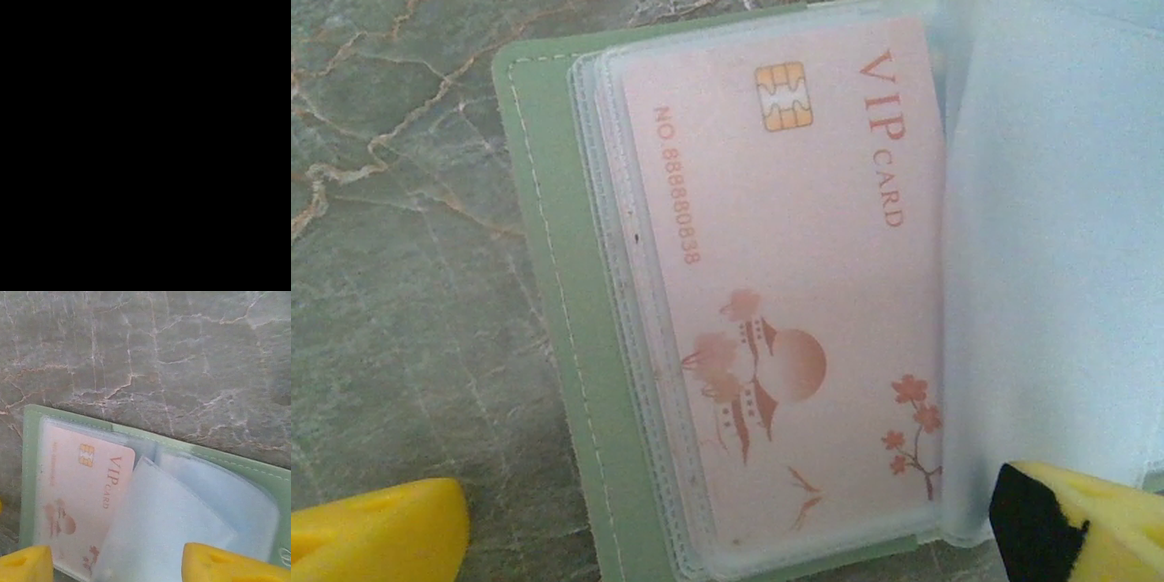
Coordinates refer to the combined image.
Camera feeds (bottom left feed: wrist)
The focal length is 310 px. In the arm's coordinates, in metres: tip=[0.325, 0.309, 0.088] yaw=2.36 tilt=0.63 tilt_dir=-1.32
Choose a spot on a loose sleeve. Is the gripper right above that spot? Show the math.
Loose sleeve: pixel (167, 546)
Where the gripper would land: (184, 500)
Offset right in the picture ≈ -0.008 m
Offset up in the picture ≈ -0.025 m
Picture right, in the arm's axes = (cos(yaw), sin(yaw)) = (cos(2.36), sin(2.36)) = (-0.710, 0.704)
Picture up, in the arm's axes = (-sin(yaw), cos(yaw)) = (-0.704, -0.710)
Move = offset right * picture right + offset up * picture up = -0.008 * (-0.710, 0.704) + (-0.025) * (-0.704, -0.710) = (0.023, 0.012) m
Target = tip + move = (0.325, 0.309) + (0.023, 0.012) = (0.348, 0.321) m
Length of the move = sqrt(0.023^2 + 0.012^2) = 0.026 m
Lined up (within 0.02 m)? 0.026 >= 0.02, so no
